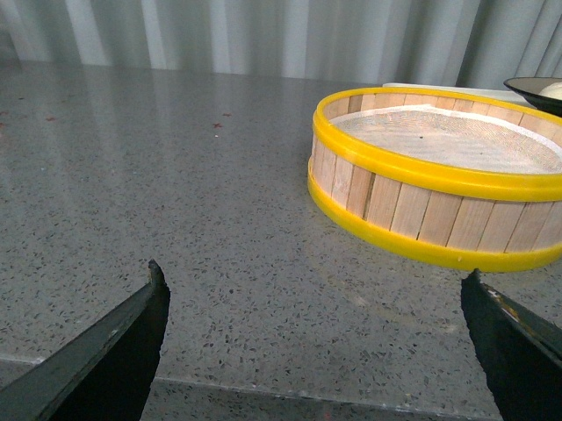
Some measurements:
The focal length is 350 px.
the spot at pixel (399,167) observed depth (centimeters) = 21
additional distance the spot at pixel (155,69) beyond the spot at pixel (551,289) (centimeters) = 54
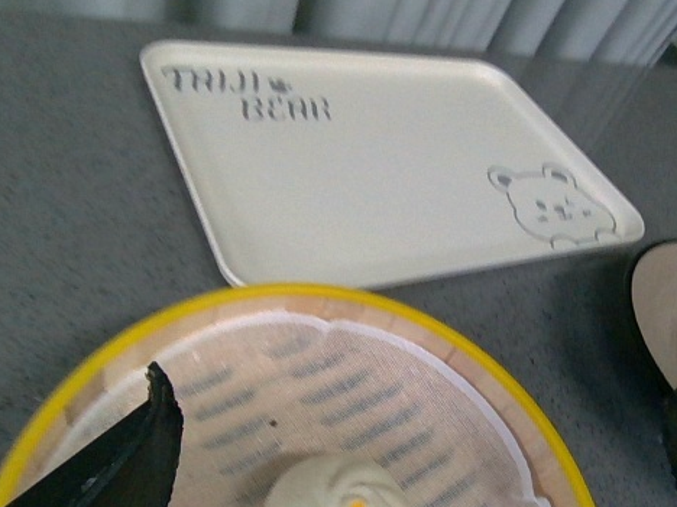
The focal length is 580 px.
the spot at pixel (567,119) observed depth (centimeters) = 63
